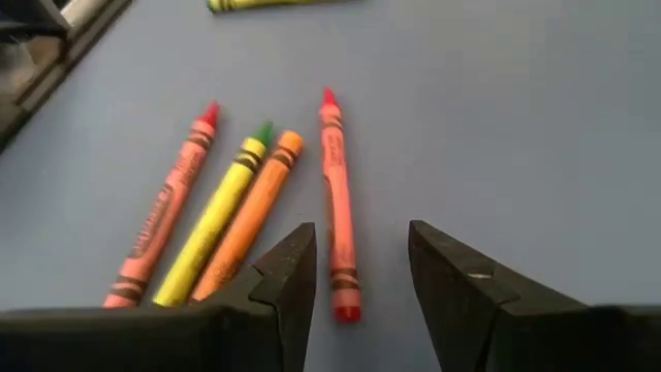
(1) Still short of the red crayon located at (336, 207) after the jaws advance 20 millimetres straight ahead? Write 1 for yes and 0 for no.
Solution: 0
